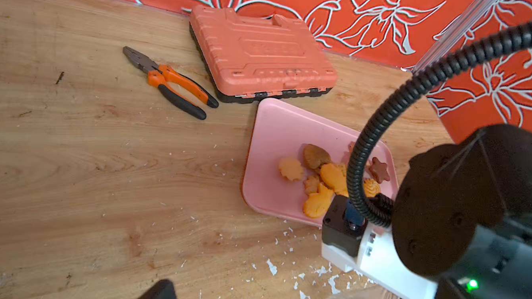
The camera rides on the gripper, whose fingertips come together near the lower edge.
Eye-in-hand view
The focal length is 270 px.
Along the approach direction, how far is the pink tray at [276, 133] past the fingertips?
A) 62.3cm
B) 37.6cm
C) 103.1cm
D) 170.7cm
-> B)
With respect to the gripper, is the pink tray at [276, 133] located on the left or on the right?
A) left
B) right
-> A)
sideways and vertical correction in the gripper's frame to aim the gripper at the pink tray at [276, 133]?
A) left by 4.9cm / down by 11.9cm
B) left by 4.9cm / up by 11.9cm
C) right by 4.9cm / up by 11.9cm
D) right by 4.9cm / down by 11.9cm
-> A)
